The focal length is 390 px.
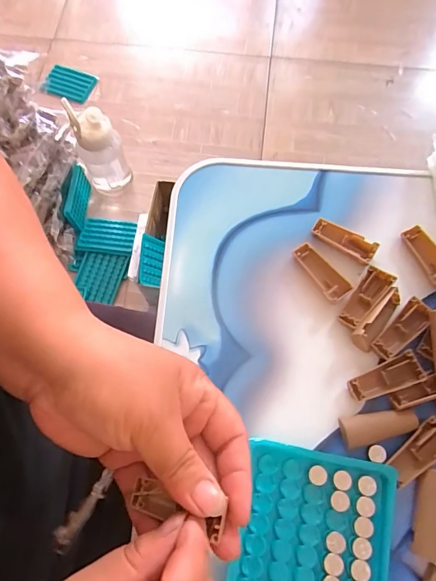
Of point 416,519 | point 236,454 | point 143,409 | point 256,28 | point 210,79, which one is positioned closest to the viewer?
point 143,409

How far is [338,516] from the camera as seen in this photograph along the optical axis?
0.795ft

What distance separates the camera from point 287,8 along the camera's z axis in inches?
46.09

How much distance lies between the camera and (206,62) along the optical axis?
104.9 centimetres

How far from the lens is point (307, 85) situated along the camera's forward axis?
3.558 feet

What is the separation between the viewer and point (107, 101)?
3.337ft

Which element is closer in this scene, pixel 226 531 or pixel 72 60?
pixel 226 531

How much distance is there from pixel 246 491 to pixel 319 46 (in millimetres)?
1282

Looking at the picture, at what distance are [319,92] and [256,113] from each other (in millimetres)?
227

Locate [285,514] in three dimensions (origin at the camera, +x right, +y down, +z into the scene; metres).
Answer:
(0.042, 0.139, 0.243)

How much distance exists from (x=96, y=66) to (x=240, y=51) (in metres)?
0.388

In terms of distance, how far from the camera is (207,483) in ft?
0.627

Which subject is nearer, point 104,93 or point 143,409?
point 143,409

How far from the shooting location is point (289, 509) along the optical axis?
244 mm

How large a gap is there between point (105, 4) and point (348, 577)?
1377 mm

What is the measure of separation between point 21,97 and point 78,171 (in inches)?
6.86

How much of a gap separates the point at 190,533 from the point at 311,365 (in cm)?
13.6

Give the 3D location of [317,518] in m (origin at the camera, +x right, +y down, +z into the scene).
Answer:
(0.061, 0.141, 0.242)

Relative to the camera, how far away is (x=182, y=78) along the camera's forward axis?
3.468ft

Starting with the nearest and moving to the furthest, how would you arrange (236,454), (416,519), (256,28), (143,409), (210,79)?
(143,409) → (236,454) → (416,519) → (210,79) → (256,28)

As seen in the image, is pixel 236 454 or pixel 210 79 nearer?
pixel 236 454

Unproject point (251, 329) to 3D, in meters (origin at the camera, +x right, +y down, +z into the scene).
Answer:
(0.024, 0.028, 0.285)

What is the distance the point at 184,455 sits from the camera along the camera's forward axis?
190 mm
